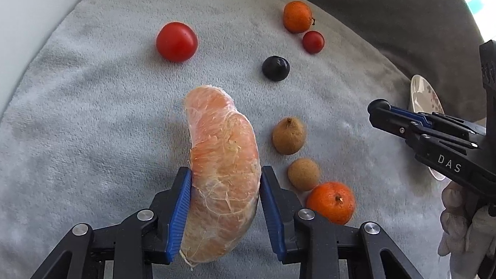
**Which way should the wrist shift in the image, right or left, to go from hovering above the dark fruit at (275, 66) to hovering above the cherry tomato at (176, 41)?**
Left.

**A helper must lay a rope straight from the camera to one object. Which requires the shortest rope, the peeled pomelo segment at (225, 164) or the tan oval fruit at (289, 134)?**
The peeled pomelo segment.

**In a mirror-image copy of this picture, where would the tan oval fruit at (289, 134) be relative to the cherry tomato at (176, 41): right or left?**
Left.

